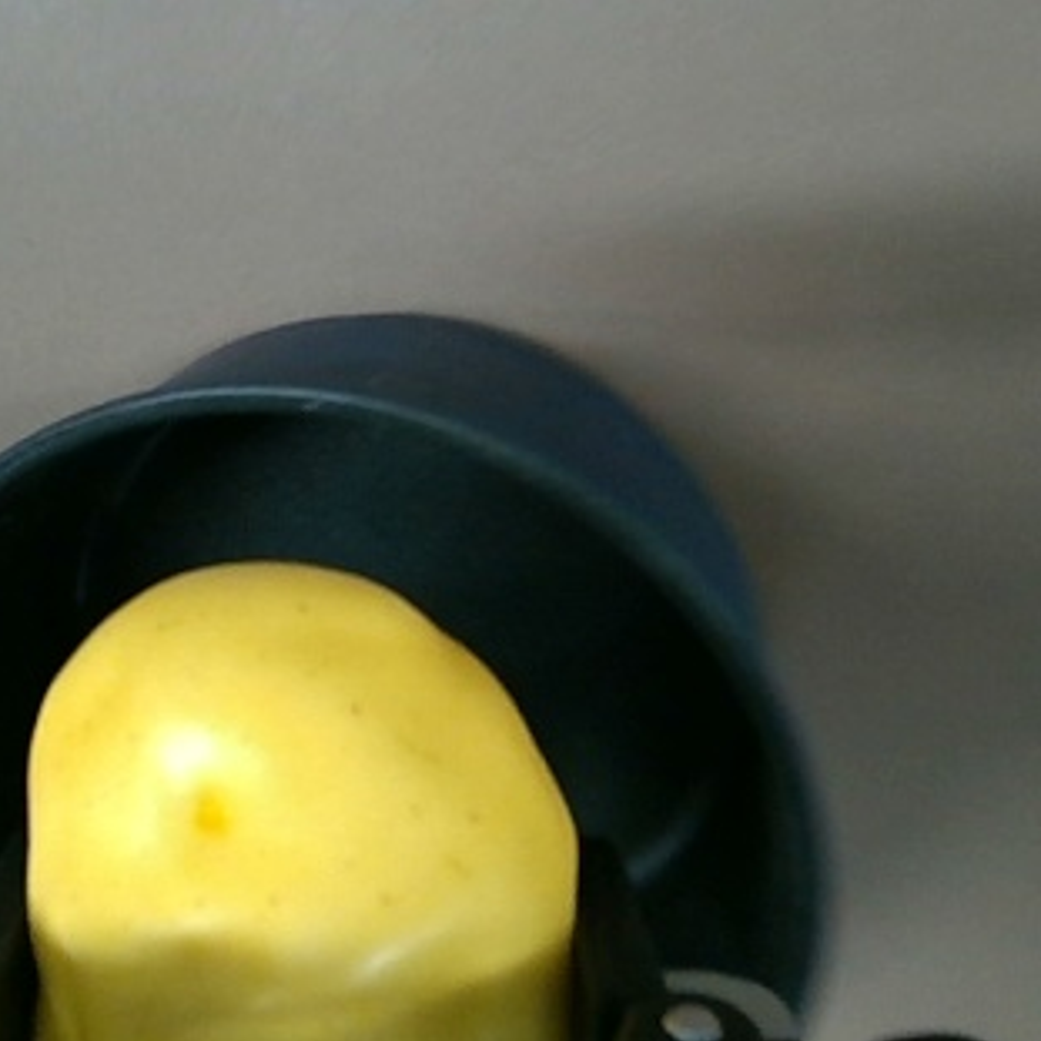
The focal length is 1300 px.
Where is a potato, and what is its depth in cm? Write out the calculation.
Position in the image: (299, 895)
Edge pixels: (28, 895), (574, 895)
Size in pixels = 574 - 28 = 546 px
True size ~ 5.9 cm
Distance = focal length * true size / size in pixels = 1300 * 5.9 / 546 = 14.0 cm
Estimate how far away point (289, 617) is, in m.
0.148
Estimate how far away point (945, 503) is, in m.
0.261
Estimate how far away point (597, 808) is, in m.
0.294
